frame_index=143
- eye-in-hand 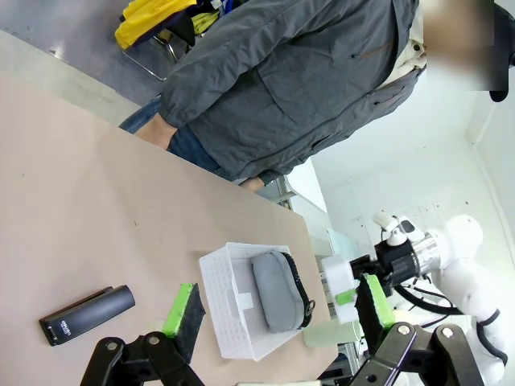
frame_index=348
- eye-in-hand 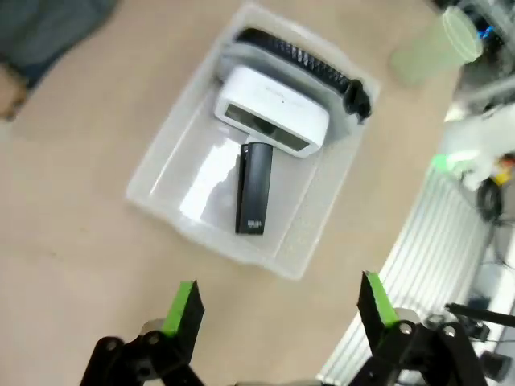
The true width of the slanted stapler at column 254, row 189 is 1.5 in.
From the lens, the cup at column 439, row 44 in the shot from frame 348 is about 12.6 in away.
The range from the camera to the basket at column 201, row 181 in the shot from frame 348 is 14.6 in.
